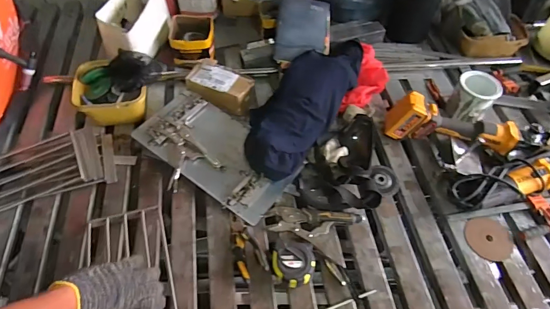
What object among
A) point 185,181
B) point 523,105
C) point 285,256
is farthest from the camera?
point 523,105

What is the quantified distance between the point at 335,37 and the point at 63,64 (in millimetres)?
810

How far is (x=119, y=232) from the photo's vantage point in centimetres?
78.8

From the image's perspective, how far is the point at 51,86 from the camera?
1.015 metres

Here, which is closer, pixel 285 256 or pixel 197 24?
pixel 285 256

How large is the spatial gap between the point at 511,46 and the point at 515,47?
0.012 m

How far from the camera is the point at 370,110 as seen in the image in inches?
39.91

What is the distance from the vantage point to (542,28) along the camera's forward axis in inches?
44.35

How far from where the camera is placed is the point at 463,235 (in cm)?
79.9

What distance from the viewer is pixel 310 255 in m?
0.718

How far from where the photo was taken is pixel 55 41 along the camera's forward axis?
1.129m

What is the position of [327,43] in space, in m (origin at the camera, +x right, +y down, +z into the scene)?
(0.152, -0.325, 1.069)

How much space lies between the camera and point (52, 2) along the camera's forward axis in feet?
4.160

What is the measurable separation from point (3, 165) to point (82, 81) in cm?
26.7

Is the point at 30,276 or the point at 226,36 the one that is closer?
the point at 30,276

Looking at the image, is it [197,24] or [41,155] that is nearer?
[41,155]

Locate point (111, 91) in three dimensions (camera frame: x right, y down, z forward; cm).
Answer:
(-41.1, -16.0, 92.2)

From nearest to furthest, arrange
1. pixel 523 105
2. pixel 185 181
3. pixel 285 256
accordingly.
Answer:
pixel 285 256 → pixel 185 181 → pixel 523 105

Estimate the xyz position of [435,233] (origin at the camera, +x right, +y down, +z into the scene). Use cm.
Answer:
(35.5, 17.4, 81.1)

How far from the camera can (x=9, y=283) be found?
726 millimetres

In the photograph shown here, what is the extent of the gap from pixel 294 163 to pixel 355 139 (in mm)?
171

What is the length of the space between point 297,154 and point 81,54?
0.750 metres

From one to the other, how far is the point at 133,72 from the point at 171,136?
0.183 metres
